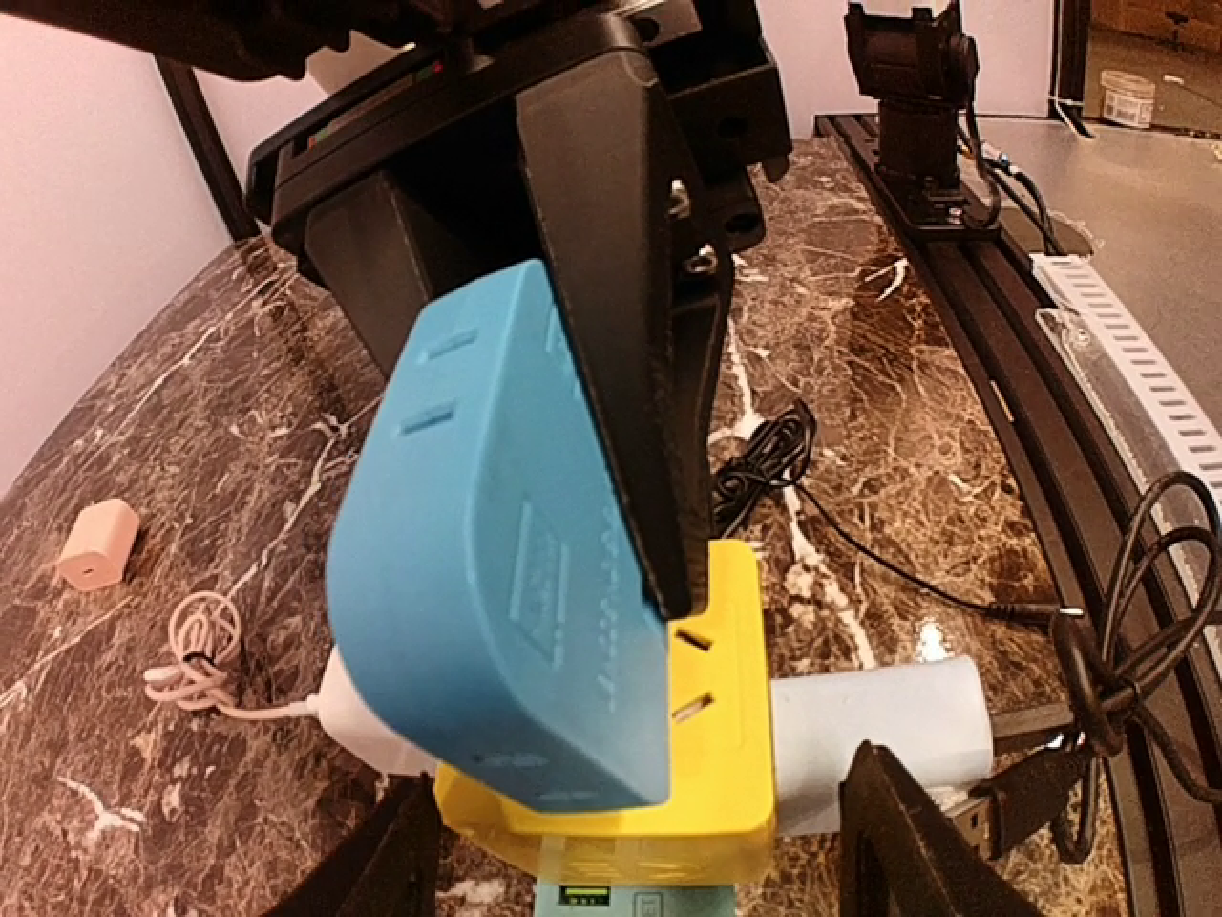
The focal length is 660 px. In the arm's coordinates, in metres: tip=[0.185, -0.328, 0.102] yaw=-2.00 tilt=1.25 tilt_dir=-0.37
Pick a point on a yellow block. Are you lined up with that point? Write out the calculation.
Yellow block: pixel (711, 835)
Where the gripper would land if lowered vertically: (610, 808)
Gap right in the image ≈ 0.015 m
Gap up in the image ≈ -0.005 m
Image right, in the arm's axes = (cos(yaw), sin(yaw)) = (cos(-2.00), sin(-2.00)) = (-0.416, -0.909)
Image up, in the arm's axes = (-sin(yaw), cos(yaw)) = (0.909, -0.416)
Move = gap right × image right + gap up × image up = 0.015 × (-0.416, -0.909) + (-0.005) × (0.909, -0.416) = (-0.011, -0.012) m
Target = tip + move = (0.185, -0.328) + (-0.011, -0.012) = (0.174, -0.340) m
Distance to move = √((-0.011)² + (-0.012)²) = 0.016 m
Lined up (within 0.02 m)? 0.016 < 0.02, so yes
